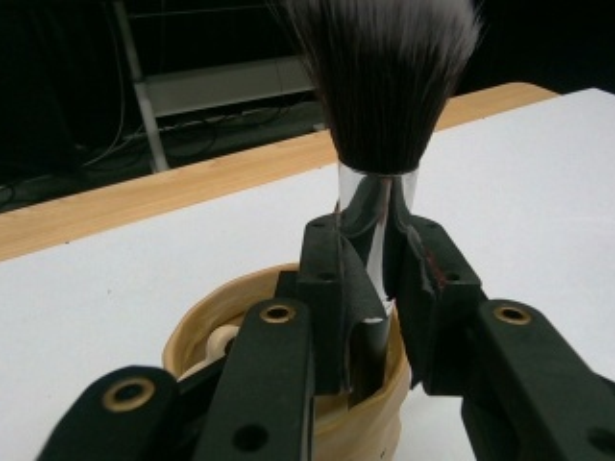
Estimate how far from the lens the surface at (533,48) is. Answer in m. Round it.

1.29 meters.

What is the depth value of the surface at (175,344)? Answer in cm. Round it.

11 centimeters.

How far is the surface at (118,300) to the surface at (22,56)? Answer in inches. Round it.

52 inches.

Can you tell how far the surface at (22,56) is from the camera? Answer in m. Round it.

1.23 meters.

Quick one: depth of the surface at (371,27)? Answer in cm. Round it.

7 centimeters.

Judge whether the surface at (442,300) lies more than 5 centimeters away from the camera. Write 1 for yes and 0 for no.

1

